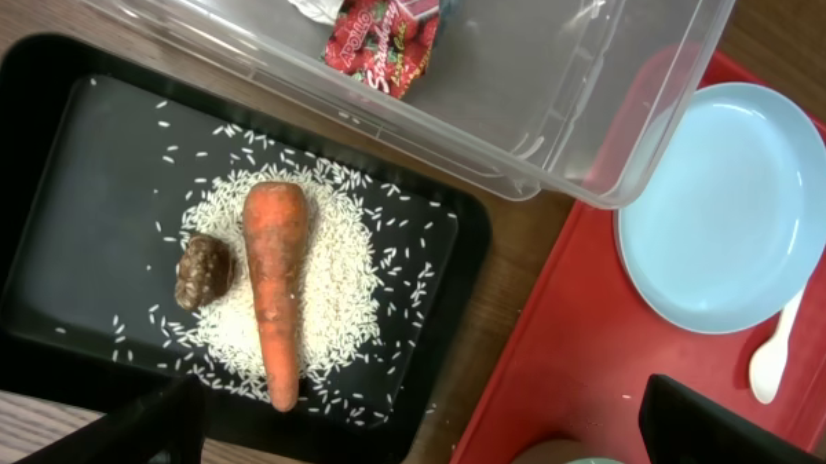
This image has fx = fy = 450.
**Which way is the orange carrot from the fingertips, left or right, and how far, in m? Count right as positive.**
-0.089

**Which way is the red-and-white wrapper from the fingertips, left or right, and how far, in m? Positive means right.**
-0.023

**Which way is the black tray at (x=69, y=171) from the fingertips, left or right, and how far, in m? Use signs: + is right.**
-0.209

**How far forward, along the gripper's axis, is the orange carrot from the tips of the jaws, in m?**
0.149

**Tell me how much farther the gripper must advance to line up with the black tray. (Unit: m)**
0.178

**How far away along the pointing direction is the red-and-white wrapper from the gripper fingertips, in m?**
0.214

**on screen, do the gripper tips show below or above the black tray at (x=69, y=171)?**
below

